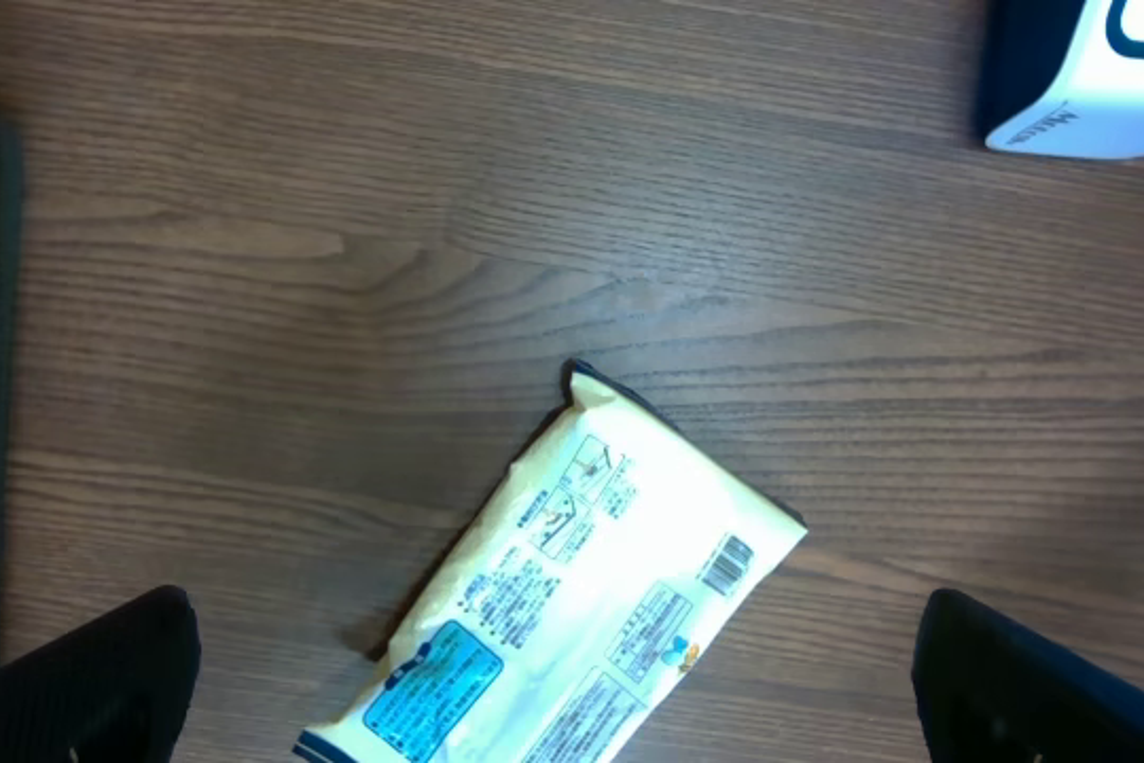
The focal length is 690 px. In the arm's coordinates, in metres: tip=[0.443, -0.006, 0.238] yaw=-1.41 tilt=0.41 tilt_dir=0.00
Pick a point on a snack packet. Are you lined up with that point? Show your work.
Snack packet: pixel (619, 547)
Where the gripper would land: (508, 425)
Offset right in the image ≈ 0.051 m
Offset up in the image ≈ -0.054 m
Image right, in the arm's axes = (cos(yaw), sin(yaw)) = (cos(-1.41), sin(-1.41)) = (0.160, -0.987)
Image up, in the arm's axes = (-sin(yaw), cos(yaw)) = (0.987, 0.160)
Move = offset right × image right + offset up × image up = 0.051 × (0.160, -0.987) + (-0.054) × (0.987, 0.160) = (-0.045, -0.059) m
Target = tip + move = (0.443, -0.006) + (-0.045, -0.059) = (0.398, -0.065) m
Distance to move = √((-0.045)² + (-0.059)²) = 0.074 m
Lined up (within 0.02 m)? 0.074 ≥ 0.02, so no
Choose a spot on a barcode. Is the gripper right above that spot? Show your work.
Barcode: pixel (727, 569)
Where the gripper would land: (508, 425)
Offset right in the image ≈ 0.098 m
Offset up in the image ≈ -0.059 m
Image right, in the arm's axes = (cos(yaw), sin(yaw)) = (cos(-1.41), sin(-1.41)) = (0.160, -0.987)
Image up, in the arm's axes = (-sin(yaw), cos(yaw)) = (0.987, 0.160)
Move = offset right × image right + offset up × image up = 0.098 × (0.160, -0.987) + (-0.059) × (0.987, 0.160) = (-0.043, -0.106) m
Target = tip + move = (0.443, -0.006) + (-0.043, -0.106) = (0.400, -0.112) m
Distance to move = √((-0.043)² + (-0.106)²) = 0.114 m
Lined up (within 0.02 m)? 0.114 ≥ 0.02, so no
